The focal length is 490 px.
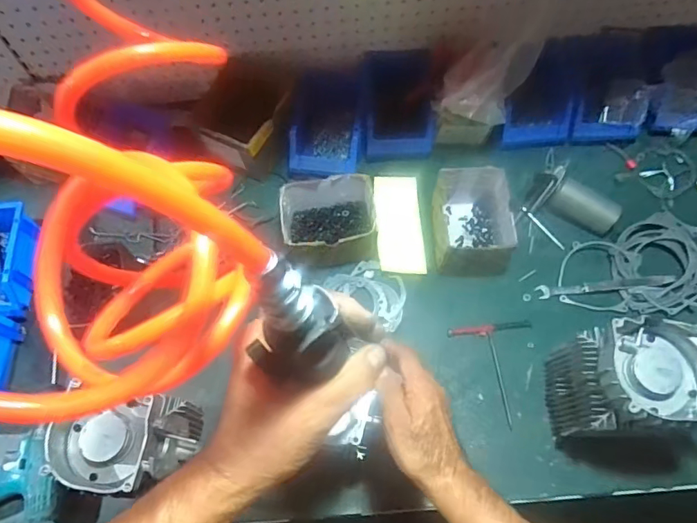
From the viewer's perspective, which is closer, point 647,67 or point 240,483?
point 240,483

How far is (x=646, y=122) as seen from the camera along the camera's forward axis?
2.816 ft

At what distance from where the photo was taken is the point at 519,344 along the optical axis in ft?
2.483

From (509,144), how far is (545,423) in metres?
0.471

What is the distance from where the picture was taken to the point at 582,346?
1.993ft

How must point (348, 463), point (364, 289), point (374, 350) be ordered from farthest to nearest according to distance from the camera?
1. point (364, 289)
2. point (348, 463)
3. point (374, 350)

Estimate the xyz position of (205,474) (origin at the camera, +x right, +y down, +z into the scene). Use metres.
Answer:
(-0.084, 0.126, 0.279)

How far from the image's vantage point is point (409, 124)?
2.836ft

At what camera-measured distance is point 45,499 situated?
63.4 cm

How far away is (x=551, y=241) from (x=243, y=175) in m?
0.537

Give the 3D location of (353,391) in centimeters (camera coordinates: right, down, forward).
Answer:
(0.3, 7.9, 29.1)

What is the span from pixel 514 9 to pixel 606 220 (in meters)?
0.382

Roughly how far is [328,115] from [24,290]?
0.604 m

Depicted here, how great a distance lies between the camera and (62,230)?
0.853 feet

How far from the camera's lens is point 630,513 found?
136.9 centimetres

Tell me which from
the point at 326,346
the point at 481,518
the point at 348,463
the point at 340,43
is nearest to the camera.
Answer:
the point at 326,346

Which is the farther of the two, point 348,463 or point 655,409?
point 348,463

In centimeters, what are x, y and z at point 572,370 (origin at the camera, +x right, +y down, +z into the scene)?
(29.0, 14.2, 62.7)

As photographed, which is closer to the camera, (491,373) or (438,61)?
(491,373)

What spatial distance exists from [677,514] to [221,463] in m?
1.584

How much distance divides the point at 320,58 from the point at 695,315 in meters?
0.749

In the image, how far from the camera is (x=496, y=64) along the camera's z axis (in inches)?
28.99

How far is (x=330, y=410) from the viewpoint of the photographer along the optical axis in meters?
0.284
